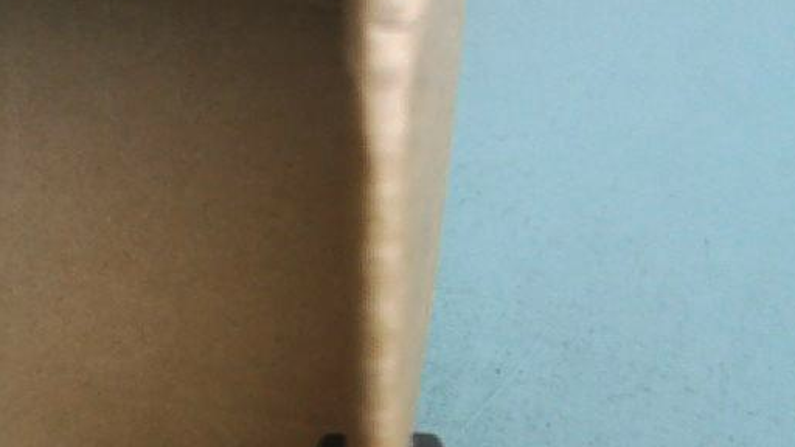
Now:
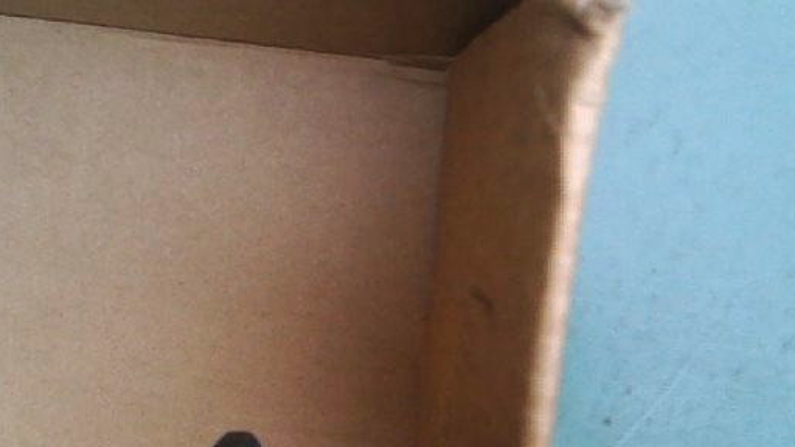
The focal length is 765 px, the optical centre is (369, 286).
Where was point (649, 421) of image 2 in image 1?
[540, 371]
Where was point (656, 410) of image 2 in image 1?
[543, 365]
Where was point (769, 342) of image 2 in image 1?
[601, 329]
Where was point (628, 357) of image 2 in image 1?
[527, 335]
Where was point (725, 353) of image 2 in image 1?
[579, 334]
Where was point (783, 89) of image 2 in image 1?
[599, 198]
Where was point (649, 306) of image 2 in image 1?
[537, 306]
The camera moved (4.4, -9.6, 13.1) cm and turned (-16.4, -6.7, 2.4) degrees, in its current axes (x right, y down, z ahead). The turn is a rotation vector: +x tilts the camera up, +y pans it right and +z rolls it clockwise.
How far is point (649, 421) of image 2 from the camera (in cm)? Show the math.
Same point in image 1: (540, 371)
Lens distortion: small
With the camera's turn undone = (540, 371) rotated by (16.4, 6.7, -2.4) degrees = (639, 140)
Shift in y = 140 - 421 = -281 px
Pixels from centre = 140 - 286 = -146 px
Depth = (focal length * move down - pixels from centre * move ahead) / shift = (765 * (-9.6) - (-146) * 13.1) / (-281) = (-7344 - (-1912.6)) / (-281) = -5431.4 / (-281) = 19.3 cm
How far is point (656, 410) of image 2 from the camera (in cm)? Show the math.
Same point in image 1: (543, 365)
Lens distortion: small
With the camera's turn undone = (543, 365) rotated by (16.4, 6.7, -2.4) degrees = (642, 133)
Shift in y = 133 - 410 = -277 px
Pixels from centre = 133 - 286 = -153 px
Depth = (focal length * move down - pixels from centre * move ahead) / shift = (765 * (-9.6) - (-153) * 13.1) / (-277) = (-7344 - (-2004.3)) / (-277) = -5339.7 / (-277) = 19.3 cm
